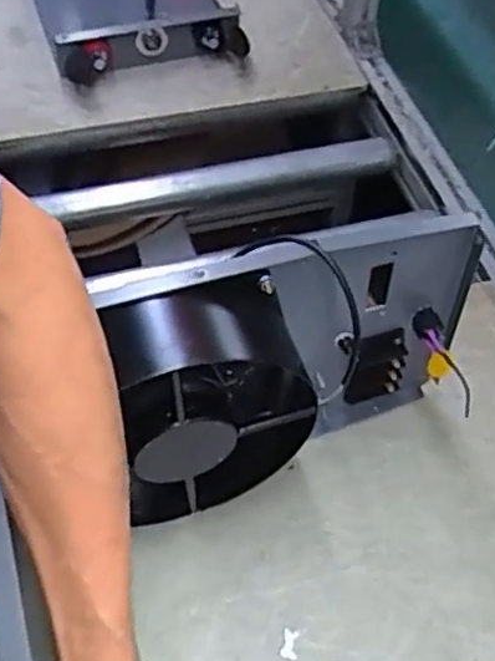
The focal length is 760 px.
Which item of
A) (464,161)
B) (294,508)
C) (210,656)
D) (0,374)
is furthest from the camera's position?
(464,161)

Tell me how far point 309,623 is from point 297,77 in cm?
72.9

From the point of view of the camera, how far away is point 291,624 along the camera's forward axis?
620mm

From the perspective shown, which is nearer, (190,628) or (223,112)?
(190,628)

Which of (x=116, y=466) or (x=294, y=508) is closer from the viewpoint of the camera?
(x=116, y=466)

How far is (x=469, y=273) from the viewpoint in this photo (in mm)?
605

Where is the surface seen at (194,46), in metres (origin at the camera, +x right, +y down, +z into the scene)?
(-0.072, -0.397, 1.094)

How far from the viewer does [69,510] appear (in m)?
0.391

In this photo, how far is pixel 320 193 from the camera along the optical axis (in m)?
1.039

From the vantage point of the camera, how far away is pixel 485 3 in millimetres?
1219

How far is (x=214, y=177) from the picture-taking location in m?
0.990

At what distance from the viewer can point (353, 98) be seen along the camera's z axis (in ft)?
3.514

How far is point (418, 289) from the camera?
0.627 m

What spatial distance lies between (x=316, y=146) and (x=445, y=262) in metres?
0.483

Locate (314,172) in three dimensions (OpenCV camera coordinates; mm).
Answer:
(90, -210, 1023)

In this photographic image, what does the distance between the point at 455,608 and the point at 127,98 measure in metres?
0.792

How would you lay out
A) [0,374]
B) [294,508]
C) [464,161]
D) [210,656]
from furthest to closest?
[464,161] → [294,508] → [210,656] → [0,374]

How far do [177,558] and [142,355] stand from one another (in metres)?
0.225

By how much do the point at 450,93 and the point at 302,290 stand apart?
0.588m

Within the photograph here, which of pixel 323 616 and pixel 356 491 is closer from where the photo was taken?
pixel 323 616

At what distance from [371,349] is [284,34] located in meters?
0.688

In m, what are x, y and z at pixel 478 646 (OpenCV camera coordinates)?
(0.189, 0.260, 0.601)

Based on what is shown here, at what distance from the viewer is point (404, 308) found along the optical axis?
0.641 metres
